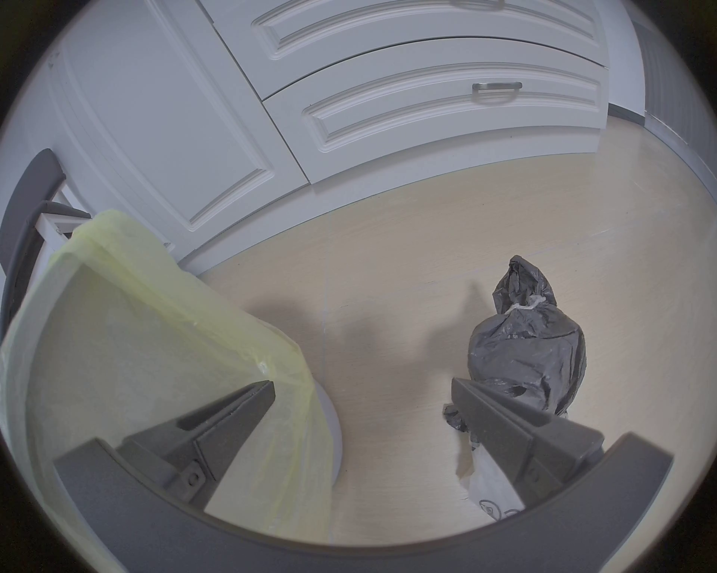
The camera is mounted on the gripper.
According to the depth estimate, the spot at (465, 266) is 23.5 centimetres from the camera.
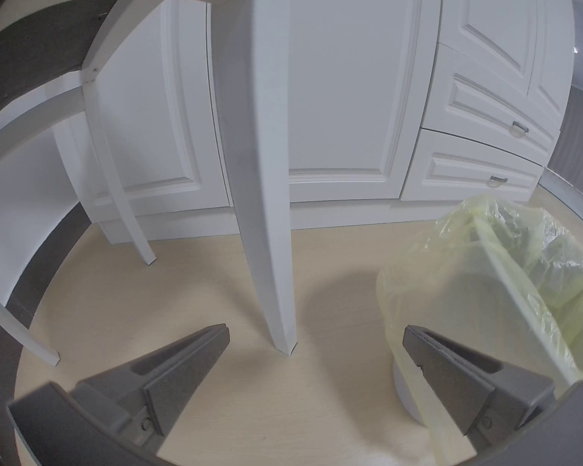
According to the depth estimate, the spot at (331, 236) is 46.2 centimetres from the camera.
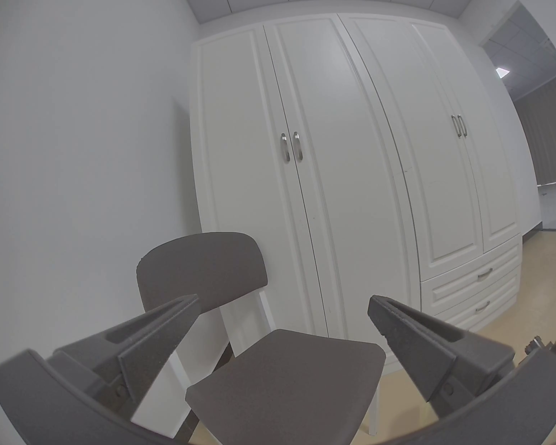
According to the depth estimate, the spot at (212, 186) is 67.7 centimetres from the camera.
